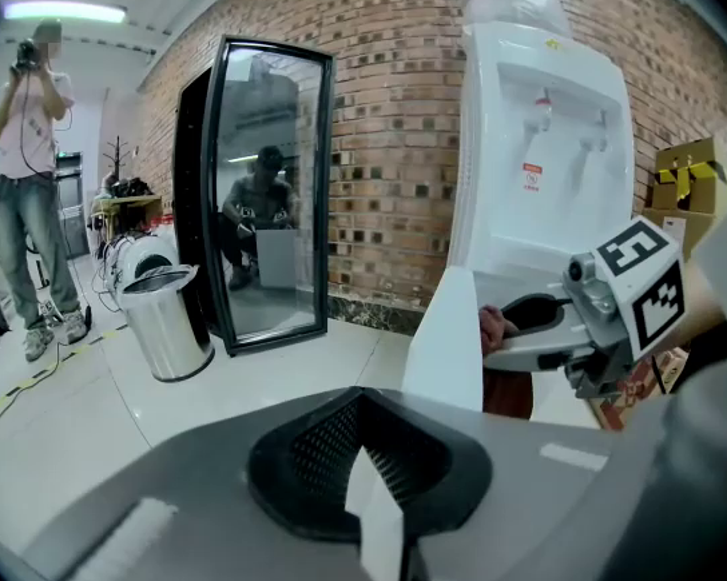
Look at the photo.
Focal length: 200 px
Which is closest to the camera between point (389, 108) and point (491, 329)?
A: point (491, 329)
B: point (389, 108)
A
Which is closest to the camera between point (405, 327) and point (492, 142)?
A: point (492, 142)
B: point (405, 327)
A
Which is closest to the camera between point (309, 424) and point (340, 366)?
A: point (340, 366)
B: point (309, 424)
B
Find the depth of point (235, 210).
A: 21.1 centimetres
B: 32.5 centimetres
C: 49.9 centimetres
C
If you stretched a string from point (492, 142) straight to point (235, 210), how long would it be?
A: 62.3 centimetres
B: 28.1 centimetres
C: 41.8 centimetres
A
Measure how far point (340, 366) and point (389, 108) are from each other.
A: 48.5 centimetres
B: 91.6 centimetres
B
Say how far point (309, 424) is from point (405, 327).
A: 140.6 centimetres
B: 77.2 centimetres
B
